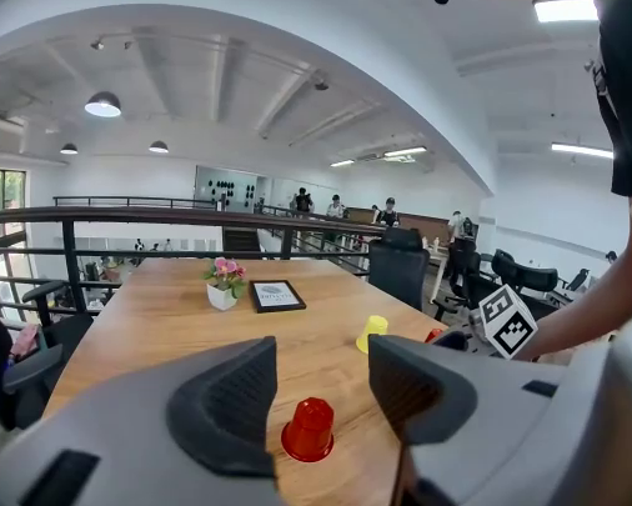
How far off is the point at (397, 276) from whoever took this picture? -> I'd say 1.39 m.
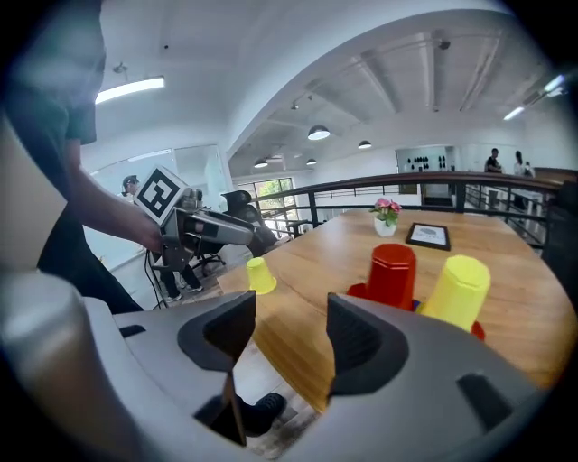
How far off is the point at (335, 196) from whoever took this picture? -> I'd say 6.60 m.
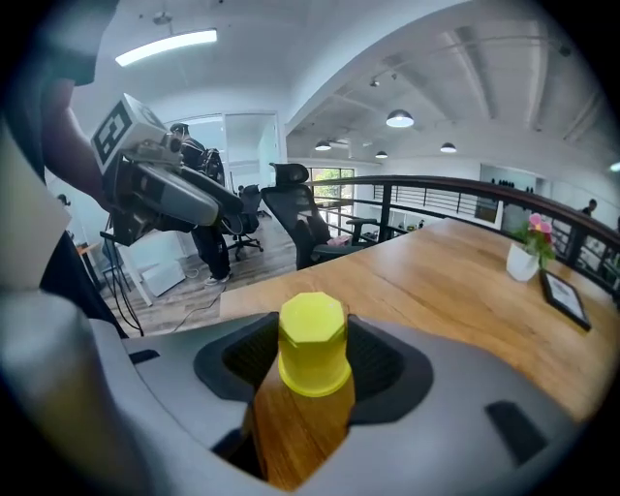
How far off is the point at (339, 115) from whoever took this picture? -> I'd say 3.63 m.
